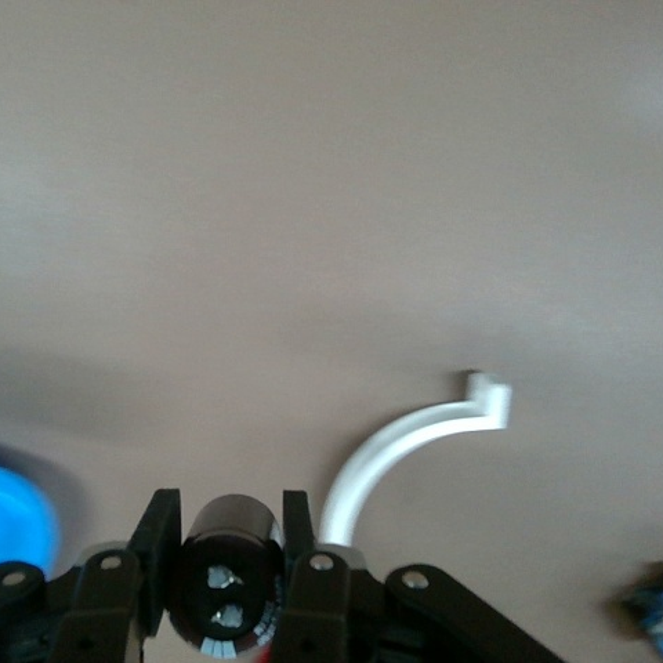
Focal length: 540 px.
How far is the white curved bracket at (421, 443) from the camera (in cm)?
30.1
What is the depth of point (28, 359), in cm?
29.9
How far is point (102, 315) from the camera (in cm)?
29.8
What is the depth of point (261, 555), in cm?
13.2
